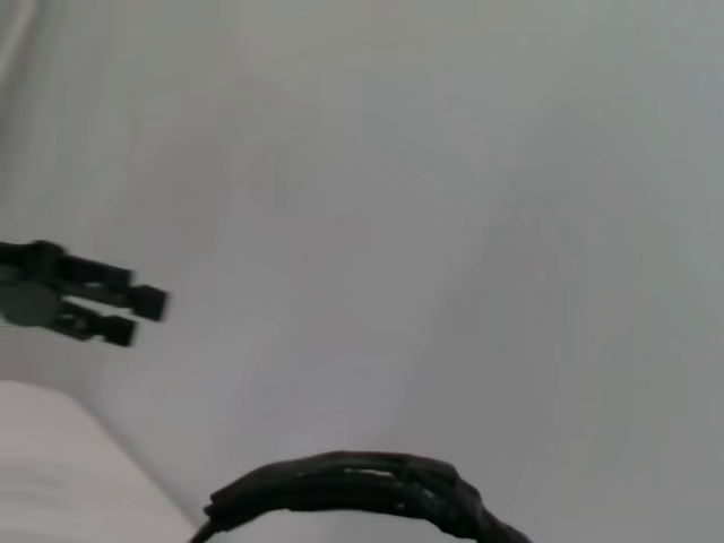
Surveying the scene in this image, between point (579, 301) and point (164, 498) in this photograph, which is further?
point (164, 498)

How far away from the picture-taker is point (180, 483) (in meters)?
0.675

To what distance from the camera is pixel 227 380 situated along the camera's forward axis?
67.8 centimetres

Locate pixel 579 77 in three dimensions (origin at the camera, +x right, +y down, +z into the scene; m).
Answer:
(0.160, -0.149, 0.525)

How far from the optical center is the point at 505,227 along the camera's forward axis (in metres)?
0.537

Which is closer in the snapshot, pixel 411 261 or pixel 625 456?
pixel 625 456

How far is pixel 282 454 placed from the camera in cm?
61.2

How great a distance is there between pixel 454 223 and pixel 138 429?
0.413m

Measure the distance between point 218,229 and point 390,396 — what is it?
0.283m

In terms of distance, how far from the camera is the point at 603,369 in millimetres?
464

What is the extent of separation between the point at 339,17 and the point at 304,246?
236mm

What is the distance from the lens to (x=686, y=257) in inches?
17.50

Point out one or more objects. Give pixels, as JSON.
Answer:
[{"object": "handle", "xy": [362, 480]}]

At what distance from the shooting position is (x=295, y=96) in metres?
0.703

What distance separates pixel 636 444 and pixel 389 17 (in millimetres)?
441

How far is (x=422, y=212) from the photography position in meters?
0.587

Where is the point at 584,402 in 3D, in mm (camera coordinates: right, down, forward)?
(145, 88, 467)

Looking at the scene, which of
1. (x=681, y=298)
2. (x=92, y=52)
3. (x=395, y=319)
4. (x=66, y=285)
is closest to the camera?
(x=66, y=285)
